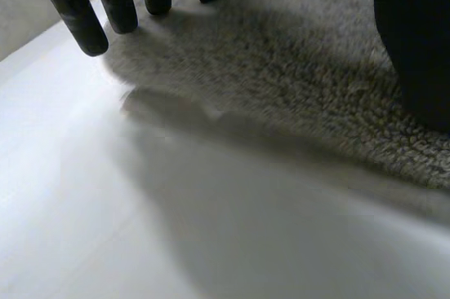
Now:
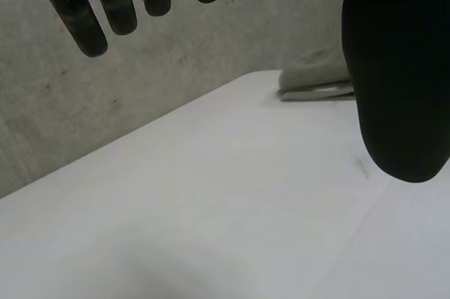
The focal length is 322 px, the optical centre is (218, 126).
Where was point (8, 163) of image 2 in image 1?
[16, 10]
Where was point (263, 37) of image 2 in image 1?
out of view
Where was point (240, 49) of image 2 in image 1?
out of view
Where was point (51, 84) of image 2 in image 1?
out of view
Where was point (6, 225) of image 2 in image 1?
[25, 61]
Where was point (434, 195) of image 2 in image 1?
out of view
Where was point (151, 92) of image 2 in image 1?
out of view
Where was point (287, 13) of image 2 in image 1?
out of view
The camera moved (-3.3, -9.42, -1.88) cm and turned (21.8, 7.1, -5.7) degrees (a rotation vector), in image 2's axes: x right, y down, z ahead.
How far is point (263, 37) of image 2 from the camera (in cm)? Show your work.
Match in image 1: out of view, so can't triangulate
Estimated depth ~ 100.8 cm
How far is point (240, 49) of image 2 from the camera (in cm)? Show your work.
Match in image 1: out of view, so can't triangulate
Estimated depth ~ 94.0 cm
